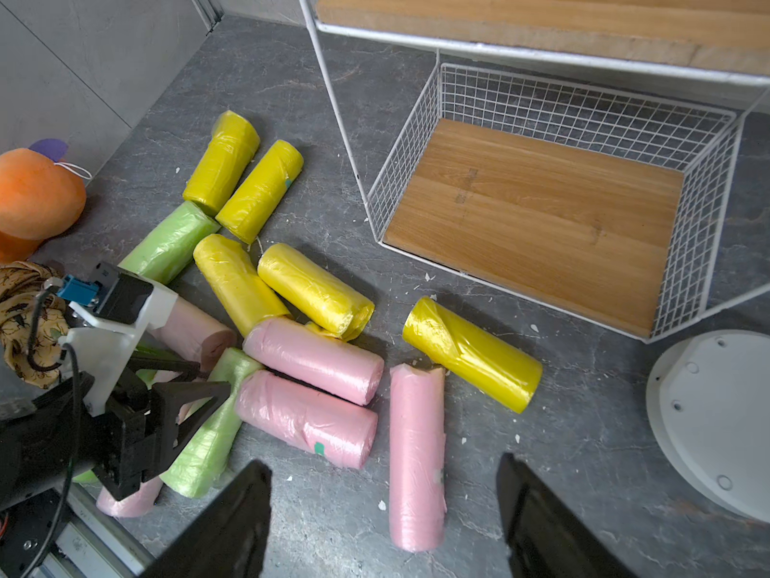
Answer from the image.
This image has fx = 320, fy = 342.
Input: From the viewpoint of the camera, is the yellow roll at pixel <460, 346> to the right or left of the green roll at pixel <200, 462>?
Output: Right.
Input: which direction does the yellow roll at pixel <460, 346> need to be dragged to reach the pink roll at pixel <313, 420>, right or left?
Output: Left.
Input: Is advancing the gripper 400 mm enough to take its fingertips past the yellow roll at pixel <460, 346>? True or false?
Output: True.
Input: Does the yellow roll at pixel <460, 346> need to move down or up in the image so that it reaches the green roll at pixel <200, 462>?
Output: Down.
